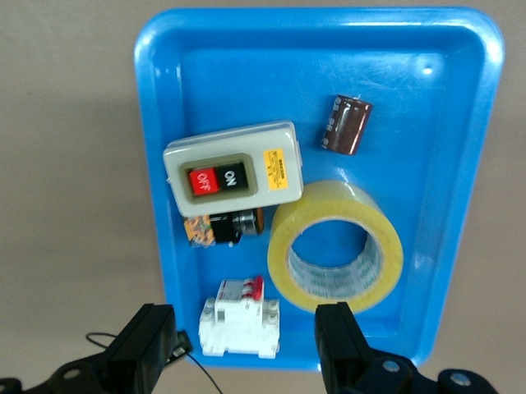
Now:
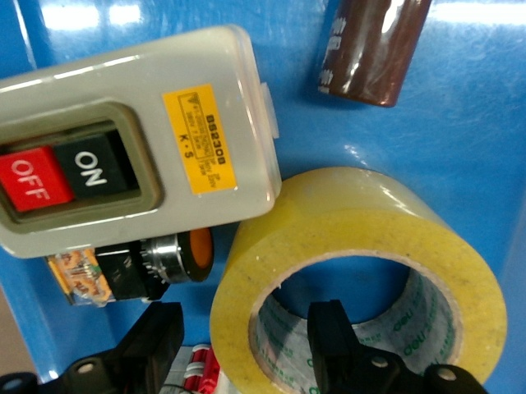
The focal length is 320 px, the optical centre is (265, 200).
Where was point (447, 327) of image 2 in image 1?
[378, 257]
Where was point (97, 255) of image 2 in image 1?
[210, 220]
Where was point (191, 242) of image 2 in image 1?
[257, 214]
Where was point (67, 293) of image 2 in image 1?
[189, 240]
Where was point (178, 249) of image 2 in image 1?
[253, 217]
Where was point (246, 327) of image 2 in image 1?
[285, 253]
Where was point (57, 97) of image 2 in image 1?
[221, 150]
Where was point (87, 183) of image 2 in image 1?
[227, 184]
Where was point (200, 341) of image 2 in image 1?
[248, 276]
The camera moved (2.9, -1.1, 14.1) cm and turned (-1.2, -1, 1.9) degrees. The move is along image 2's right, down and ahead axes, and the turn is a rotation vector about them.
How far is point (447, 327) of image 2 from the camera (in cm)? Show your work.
Same point in image 1: (378, 257)
Lens distortion: small
Corrected for the turn = (378, 257) rotated by (1.2, 1, -1.9) degrees = (386, 247)
Parallax in y = 247 − 327 = -80 px
Pixels from centre = 247 − 200 = 47 px
Depth = (focal length × move down − pixels from centre × move ahead) / parallax = (320 × (-1.1) − 47 × 14.1) / (-80) = (-352 − 662.7) / (-80) = -1014.7 / (-80) = 12.7 cm
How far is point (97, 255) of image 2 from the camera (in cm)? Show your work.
Same point in image 1: (210, 220)
Lens distortion: small
Corrected for the turn = (210, 220) rotated by (1.2, 1, -1.9) degrees = (216, 215)
Parallax in x = 216 − 97 = 119 px
Pixels from centre = 216 − 265 = -49 px
Depth = (focal length × move right − pixels from centre × move ahead) / parallax = (320 × 2.9 − (-49) × 14.1) / 119 = (928 − (-690.9)) / 119 = 1618.9 / 119 = 13.6 cm
